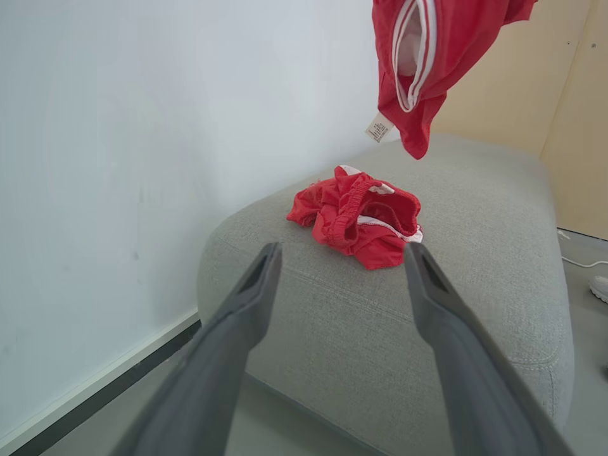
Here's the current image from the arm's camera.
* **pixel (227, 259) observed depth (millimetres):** 475
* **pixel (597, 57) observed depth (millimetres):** 1021
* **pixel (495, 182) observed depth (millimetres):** 649
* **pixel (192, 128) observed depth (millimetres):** 576
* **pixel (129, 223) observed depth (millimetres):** 529
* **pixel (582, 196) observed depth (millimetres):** 1204
